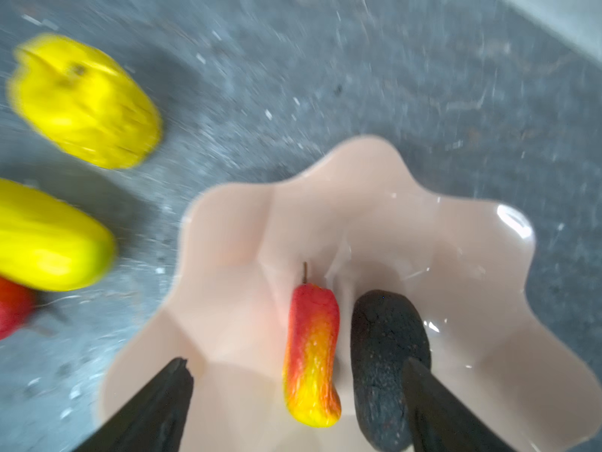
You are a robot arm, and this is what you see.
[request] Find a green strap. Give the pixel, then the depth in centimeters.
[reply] Not found.
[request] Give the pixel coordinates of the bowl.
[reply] (479,274)
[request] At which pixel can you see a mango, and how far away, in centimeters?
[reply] (312,352), 15.0 cm
